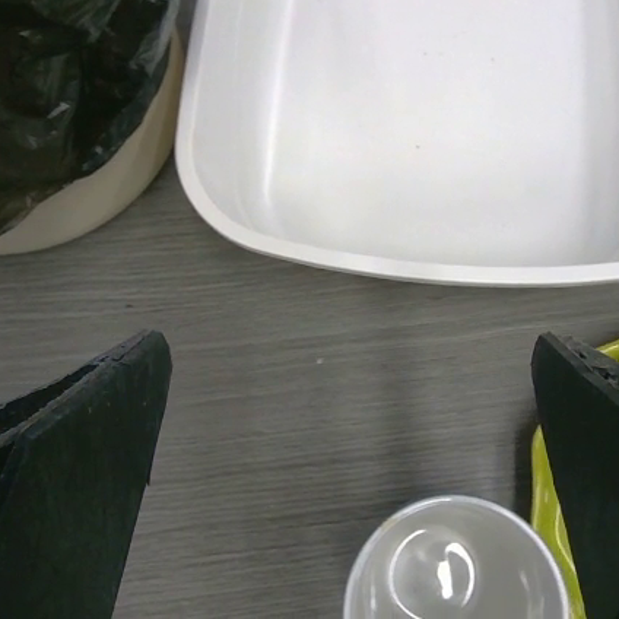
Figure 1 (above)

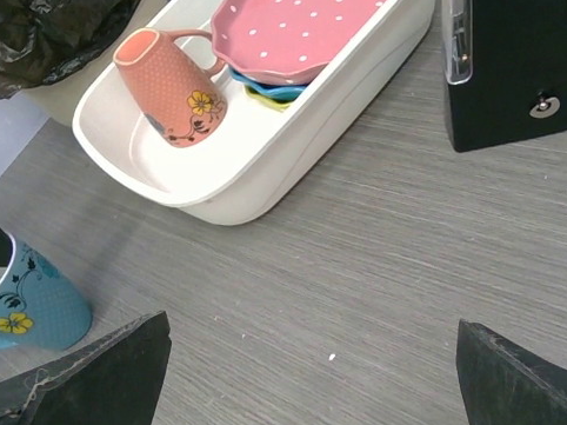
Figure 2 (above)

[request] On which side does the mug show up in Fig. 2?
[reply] left
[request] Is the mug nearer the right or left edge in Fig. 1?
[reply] right
